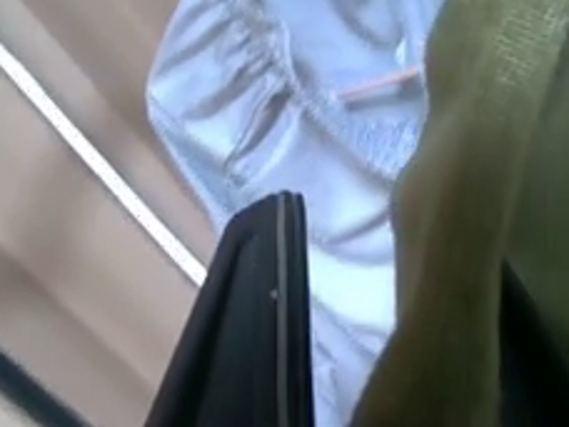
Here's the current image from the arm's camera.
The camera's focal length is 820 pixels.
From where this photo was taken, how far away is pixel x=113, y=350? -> 815 millimeters
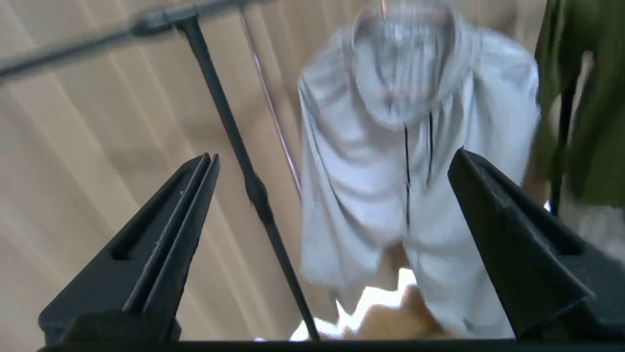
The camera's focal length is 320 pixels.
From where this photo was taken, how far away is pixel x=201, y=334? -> 1008 millimeters
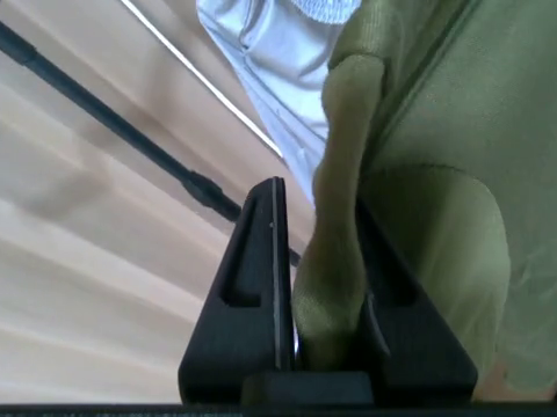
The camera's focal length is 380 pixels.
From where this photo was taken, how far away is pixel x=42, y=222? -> 696 millimeters
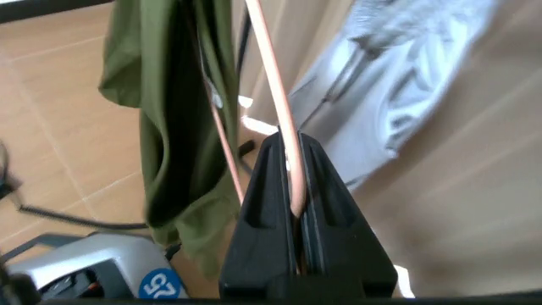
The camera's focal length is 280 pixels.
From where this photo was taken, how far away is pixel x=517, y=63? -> 570 millimeters
